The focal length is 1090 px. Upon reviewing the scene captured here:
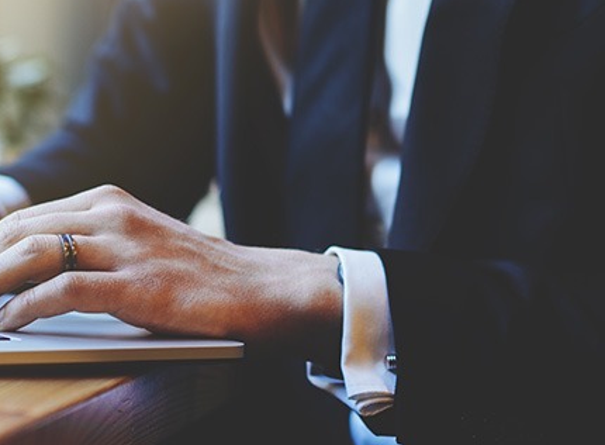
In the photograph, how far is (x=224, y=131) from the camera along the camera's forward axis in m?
1.20

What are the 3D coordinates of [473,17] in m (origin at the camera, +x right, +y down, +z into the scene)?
(0.14, -0.17, 0.91)

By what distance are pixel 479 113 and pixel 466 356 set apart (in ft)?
0.89

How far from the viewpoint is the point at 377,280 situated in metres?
0.72

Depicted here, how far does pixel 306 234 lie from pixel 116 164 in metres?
0.30

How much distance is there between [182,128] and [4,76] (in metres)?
0.63

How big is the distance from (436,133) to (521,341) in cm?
26

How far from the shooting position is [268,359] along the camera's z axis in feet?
3.73

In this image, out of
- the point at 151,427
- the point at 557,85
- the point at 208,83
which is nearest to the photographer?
the point at 151,427

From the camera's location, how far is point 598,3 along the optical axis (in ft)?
2.89

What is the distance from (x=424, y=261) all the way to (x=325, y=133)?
1.18ft

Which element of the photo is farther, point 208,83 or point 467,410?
point 208,83

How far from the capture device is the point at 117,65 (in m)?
1.33

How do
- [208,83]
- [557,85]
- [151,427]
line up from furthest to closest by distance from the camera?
1. [208,83]
2. [557,85]
3. [151,427]

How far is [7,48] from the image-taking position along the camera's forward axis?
2.14 m

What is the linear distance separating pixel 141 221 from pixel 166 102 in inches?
25.6

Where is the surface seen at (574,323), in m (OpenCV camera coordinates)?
(0.17, 0.06, 0.73)

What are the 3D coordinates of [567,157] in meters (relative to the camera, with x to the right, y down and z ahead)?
(0.21, -0.05, 0.91)

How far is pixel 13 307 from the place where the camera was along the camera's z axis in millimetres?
656

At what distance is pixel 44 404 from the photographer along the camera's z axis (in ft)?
1.78

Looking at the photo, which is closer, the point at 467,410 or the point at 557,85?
the point at 467,410

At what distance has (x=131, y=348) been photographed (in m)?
0.65

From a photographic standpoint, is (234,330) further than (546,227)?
No
